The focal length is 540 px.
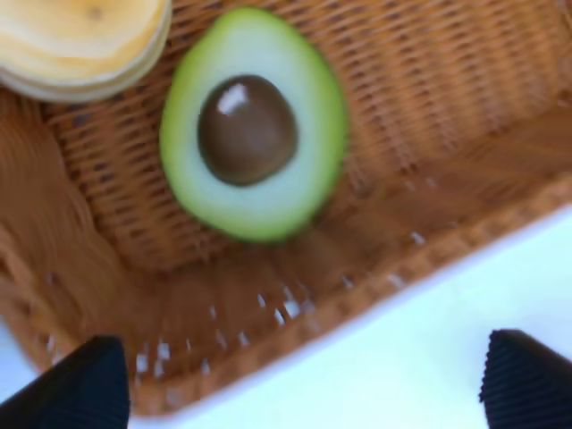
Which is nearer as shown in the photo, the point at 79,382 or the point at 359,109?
the point at 79,382

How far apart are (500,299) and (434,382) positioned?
2.27 inches

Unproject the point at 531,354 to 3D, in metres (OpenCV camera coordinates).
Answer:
(0.046, 0.026, 0.104)

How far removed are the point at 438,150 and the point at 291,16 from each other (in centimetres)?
9.8

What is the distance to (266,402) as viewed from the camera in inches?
9.84

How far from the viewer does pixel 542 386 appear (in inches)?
3.71

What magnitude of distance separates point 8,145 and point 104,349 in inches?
5.03

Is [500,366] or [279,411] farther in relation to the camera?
[279,411]

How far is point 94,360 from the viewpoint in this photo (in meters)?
0.104

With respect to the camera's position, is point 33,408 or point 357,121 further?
point 357,121

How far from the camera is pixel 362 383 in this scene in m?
0.264

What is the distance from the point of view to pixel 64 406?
0.089 metres

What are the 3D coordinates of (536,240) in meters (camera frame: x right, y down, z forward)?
(0.134, 0.013, 0.299)

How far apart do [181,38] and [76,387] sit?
0.183 m

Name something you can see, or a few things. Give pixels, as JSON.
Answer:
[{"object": "orange fruit", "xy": [86, 41]}, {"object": "light basket", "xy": [429, 116]}]

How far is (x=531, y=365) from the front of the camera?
0.329 feet

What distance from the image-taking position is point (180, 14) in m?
0.241

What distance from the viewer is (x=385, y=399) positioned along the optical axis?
0.268 metres
